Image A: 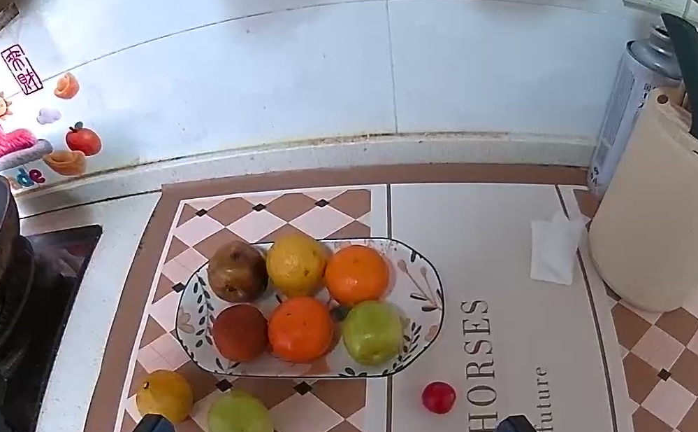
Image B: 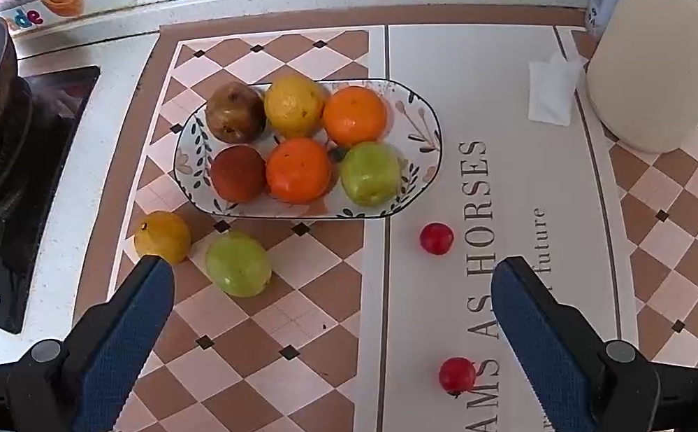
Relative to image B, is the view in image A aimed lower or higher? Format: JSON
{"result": "higher"}
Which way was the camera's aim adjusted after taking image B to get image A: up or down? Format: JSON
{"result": "up"}
